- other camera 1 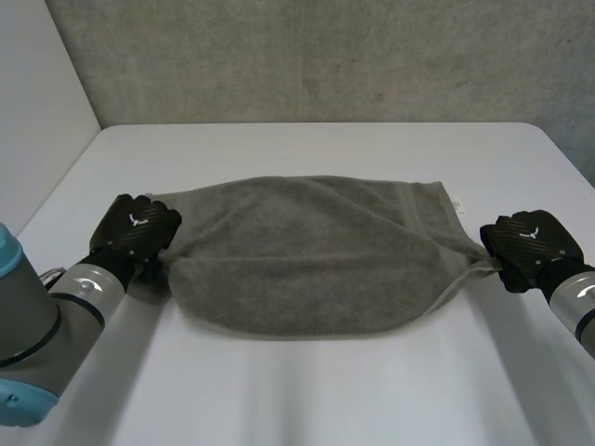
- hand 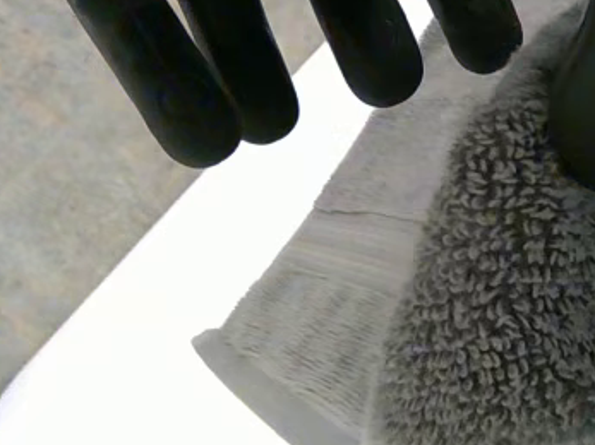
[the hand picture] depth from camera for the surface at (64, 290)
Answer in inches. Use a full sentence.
The range from the camera to the surface at (64, 290) is 27.0 in.
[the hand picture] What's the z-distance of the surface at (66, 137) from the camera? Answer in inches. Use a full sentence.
Measured from the camera, the surface at (66, 137) is 25.6 in away.
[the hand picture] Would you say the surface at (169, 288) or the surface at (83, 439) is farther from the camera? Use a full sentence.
Of the surface at (169, 288) and the surface at (83, 439), the one with the larger depth is the surface at (169, 288).
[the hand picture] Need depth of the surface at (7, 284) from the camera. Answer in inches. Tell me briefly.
The scene depth at the surface at (7, 284) is 26.4 in.
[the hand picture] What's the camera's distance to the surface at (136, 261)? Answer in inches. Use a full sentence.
As far as I can tell, the surface at (136, 261) is 25.8 in from the camera.
